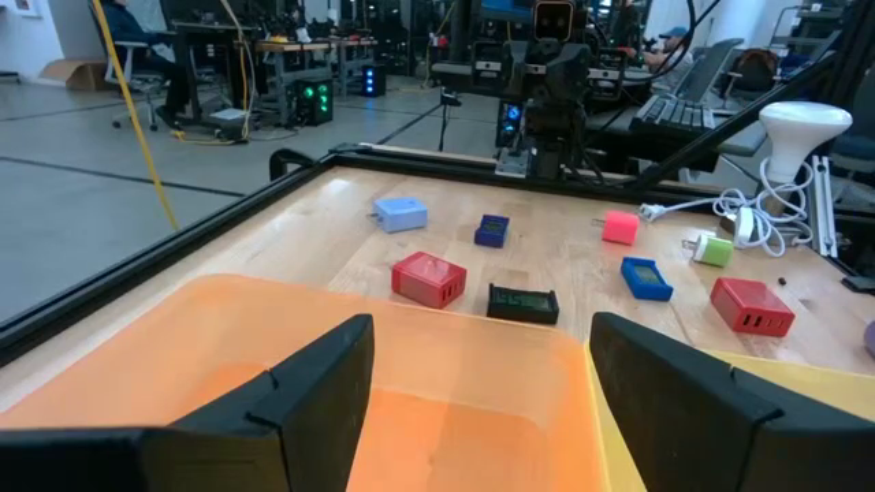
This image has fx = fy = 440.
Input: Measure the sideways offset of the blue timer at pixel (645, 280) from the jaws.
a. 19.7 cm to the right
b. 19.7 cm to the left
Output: a
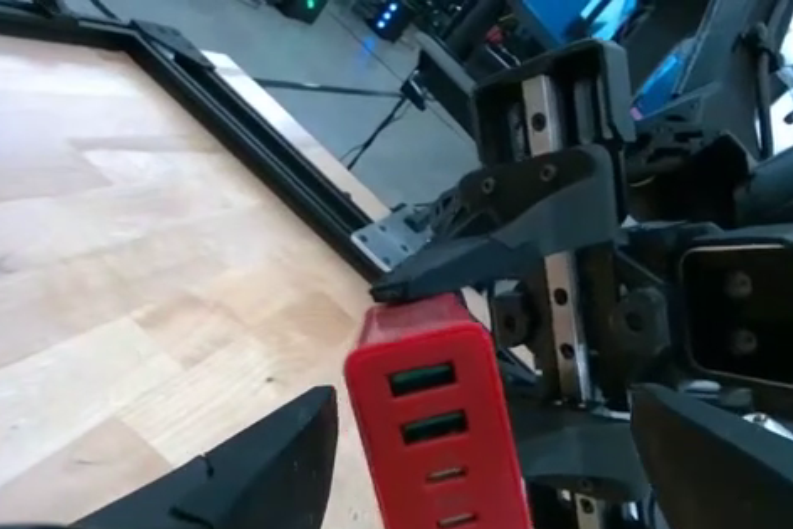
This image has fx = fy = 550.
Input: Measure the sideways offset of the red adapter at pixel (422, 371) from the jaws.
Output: 1.2 cm to the left
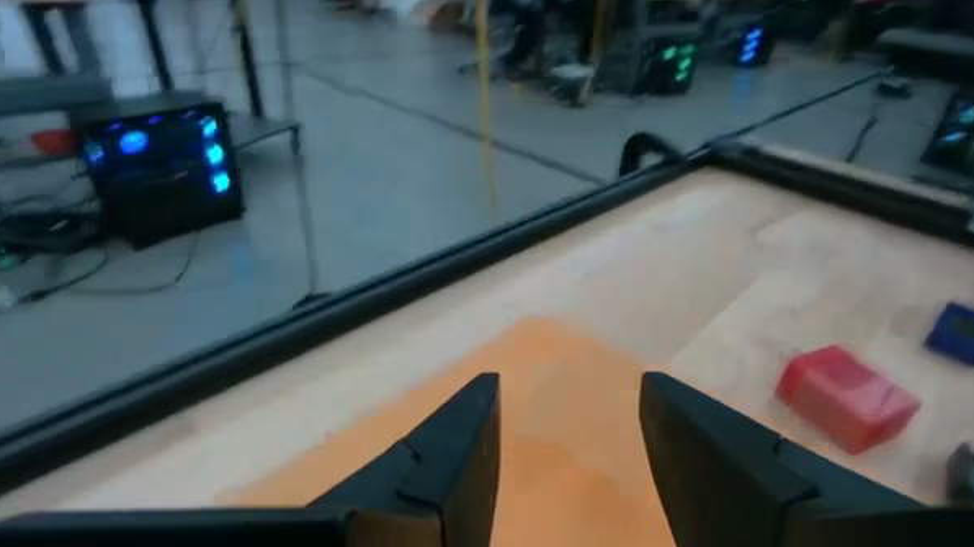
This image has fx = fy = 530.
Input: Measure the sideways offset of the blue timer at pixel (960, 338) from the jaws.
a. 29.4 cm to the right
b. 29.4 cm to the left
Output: a
